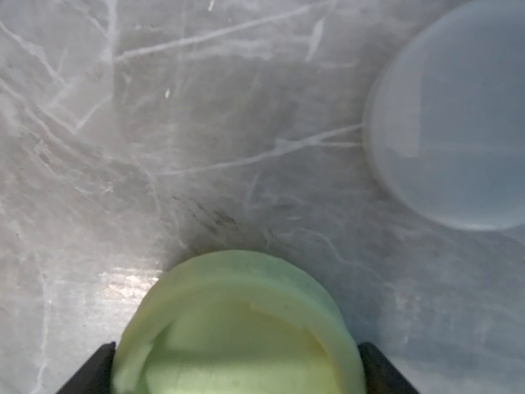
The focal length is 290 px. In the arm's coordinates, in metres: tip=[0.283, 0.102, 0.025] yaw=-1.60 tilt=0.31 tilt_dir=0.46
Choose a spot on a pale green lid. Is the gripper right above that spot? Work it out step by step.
Pale green lid: pixel (238, 372)
Where the gripper would land: (239, 360)
Offset right in the image ≈ 0.001 m
Offset up in the image ≈ 0.004 m
Image right, in the arm's axes = (cos(yaw), sin(yaw)) = (cos(-1.60), sin(-1.60)) = (-0.029, -1.000)
Image up, in the arm's axes = (-sin(yaw), cos(yaw)) = (1.000, -0.029)
Move = offset right × image right + offset up × image up = 0.001 × (-0.029, -1.000) + 0.004 × (1.000, -0.029) = (0.004, -0.001) m
Target = tip + move = (0.283, 0.102) + (0.004, -0.001) = (0.287, 0.101) m
Length of the move = √(0.004² + (-0.001)²) = 0.004 m
Lined up (within 0.02 m)? 0.004 < 0.02, so yes
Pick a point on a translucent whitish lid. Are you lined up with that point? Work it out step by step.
Translucent whitish lid: pixel (497, 109)
Where the gripper would land: (239, 360)
Offset right in the image ≈ 0.072 m
Offset up in the image ≈ 0.076 m
Image right, in the arm's axes = (cos(yaw), sin(yaw)) = (cos(-1.60), sin(-1.60)) = (-0.029, -1.000)
Image up, in the arm's axes = (-sin(yaw), cos(yaw)) = (1.000, -0.029)
Move = offset right × image right + offset up × image up = 0.072 × (-0.029, -1.000) + 0.076 × (1.000, -0.029) = (0.074, -0.074) m
Target = tip + move = (0.283, 0.102) + (0.074, -0.074) = (0.357, 0.028) m
Length of the move = √(0.074² + (-0.074)²) = 0.105 m
Lined up (within 0.02 m)? 0.105 ≥ 0.02, so no
